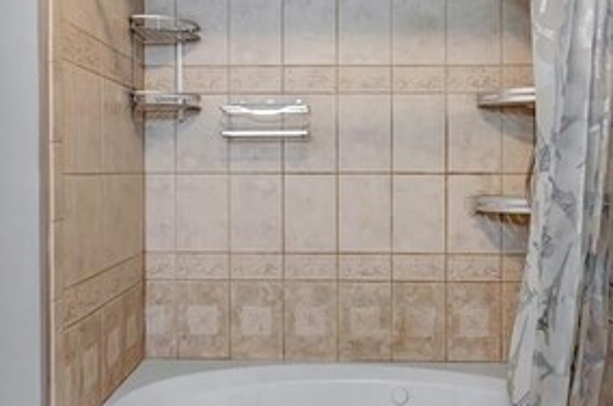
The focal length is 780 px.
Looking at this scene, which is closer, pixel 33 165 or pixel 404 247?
pixel 33 165

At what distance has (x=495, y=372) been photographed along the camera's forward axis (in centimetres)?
254

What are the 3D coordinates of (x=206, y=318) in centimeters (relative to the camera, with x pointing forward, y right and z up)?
(273, -35, -41)

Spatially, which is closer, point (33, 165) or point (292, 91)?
point (33, 165)

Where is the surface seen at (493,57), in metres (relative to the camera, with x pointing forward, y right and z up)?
(2.72, 0.63, 0.49)

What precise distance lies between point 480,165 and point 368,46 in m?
0.56

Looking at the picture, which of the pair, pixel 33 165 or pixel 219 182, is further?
pixel 219 182

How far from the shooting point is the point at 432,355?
2701mm

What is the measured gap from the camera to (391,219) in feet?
8.93

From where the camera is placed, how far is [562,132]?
6.20ft

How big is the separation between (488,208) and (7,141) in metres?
1.44

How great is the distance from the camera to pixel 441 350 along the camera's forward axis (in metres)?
2.70

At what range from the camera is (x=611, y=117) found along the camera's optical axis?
190 centimetres

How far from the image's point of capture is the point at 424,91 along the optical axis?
107 inches

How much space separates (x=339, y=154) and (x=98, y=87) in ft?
2.87

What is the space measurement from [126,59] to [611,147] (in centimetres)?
147

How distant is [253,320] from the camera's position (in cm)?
272

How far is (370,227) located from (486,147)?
48cm

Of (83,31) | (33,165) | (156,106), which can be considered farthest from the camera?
(156,106)

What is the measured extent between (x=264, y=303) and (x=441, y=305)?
616 millimetres

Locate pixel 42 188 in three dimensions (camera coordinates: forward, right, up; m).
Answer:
(1.81, -0.61, 0.03)

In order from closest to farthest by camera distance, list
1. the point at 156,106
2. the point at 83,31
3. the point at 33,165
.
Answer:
the point at 33,165 → the point at 83,31 → the point at 156,106

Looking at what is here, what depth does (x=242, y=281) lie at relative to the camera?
108 inches
